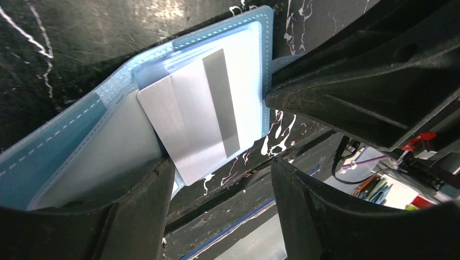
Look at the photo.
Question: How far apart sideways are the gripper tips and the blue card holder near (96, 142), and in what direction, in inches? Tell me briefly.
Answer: 2.1 inches to the left, roughly.

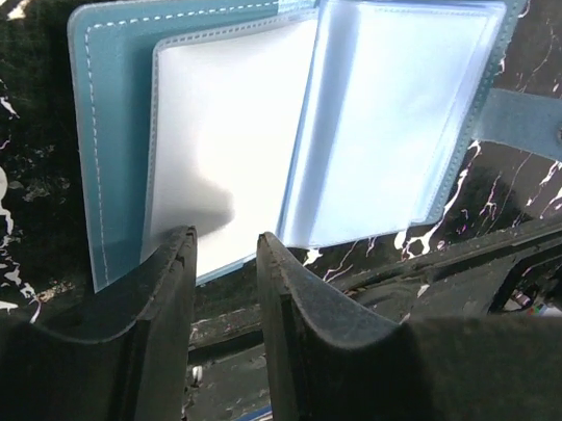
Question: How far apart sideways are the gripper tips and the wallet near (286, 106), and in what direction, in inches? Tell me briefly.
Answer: 0.8 inches to the right, roughly.

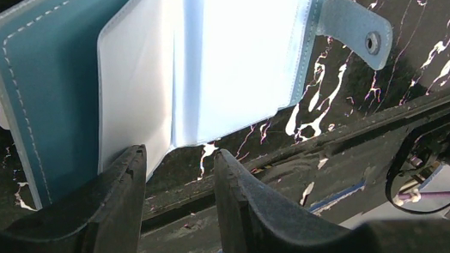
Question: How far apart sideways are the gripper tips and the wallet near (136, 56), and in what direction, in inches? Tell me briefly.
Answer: 0.6 inches to the left, roughly.

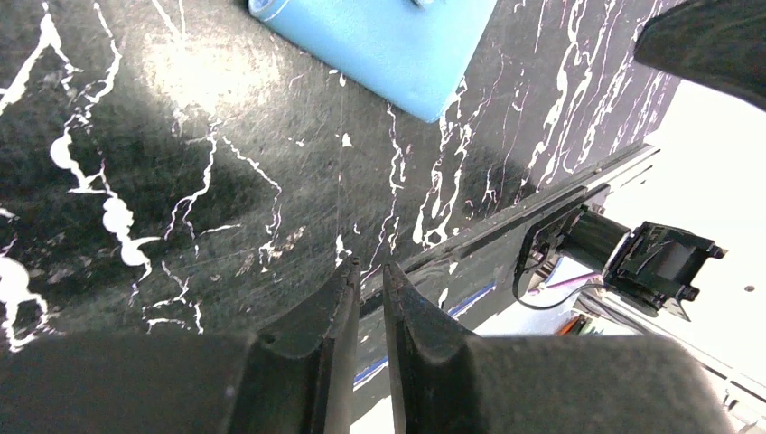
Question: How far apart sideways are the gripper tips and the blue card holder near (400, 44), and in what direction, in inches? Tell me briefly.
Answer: 0.5 inches to the right, roughly.

